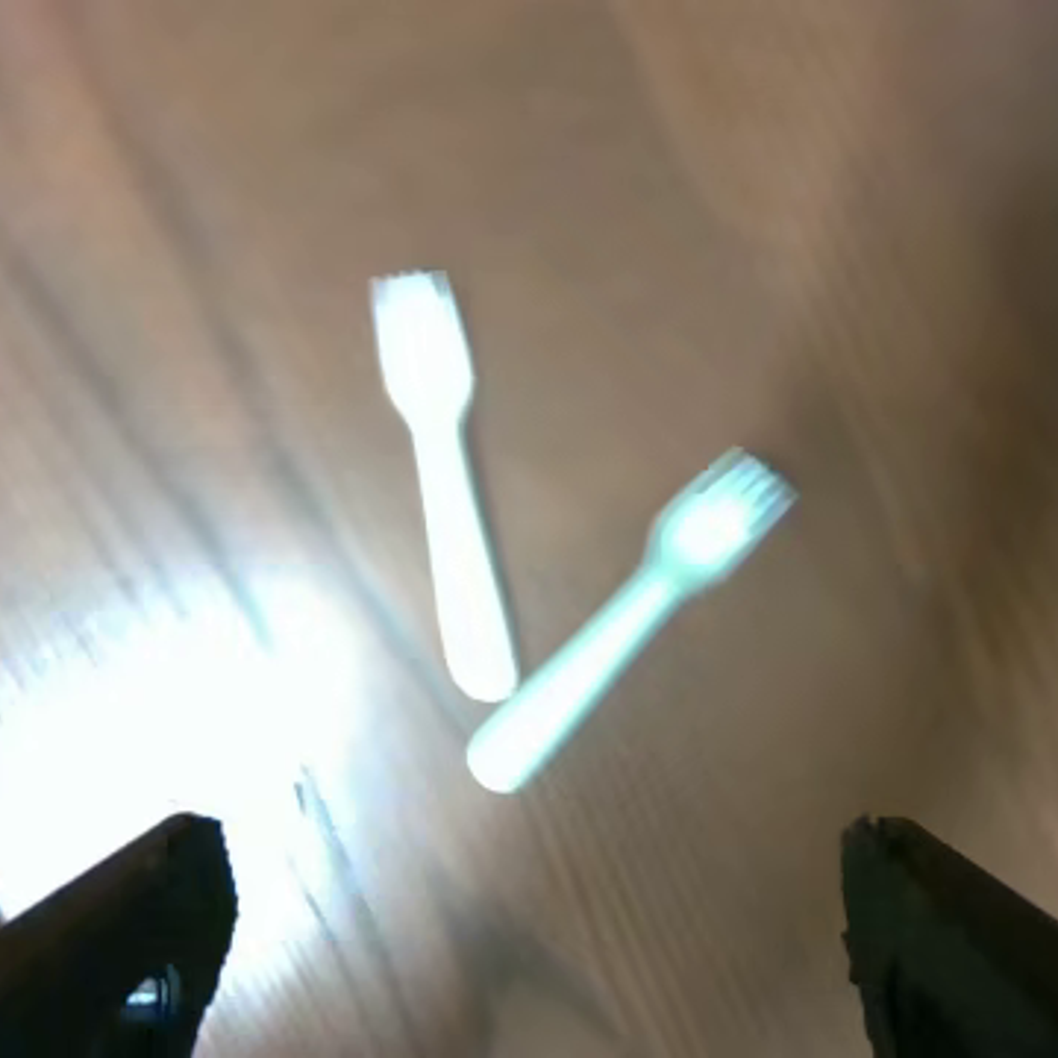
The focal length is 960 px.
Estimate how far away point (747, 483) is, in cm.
36.9
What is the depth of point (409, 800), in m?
0.37
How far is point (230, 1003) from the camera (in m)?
0.38
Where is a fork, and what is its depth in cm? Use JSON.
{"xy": [712, 524], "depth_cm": 36.7}
